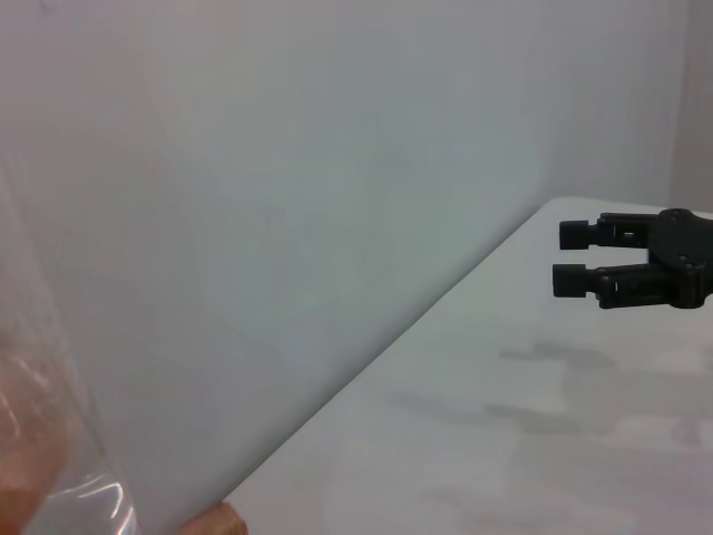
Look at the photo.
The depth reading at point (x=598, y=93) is 83.6 centimetres.
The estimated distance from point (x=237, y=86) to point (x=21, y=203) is 14.1 centimetres.
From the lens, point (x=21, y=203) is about 31.1 centimetres away.
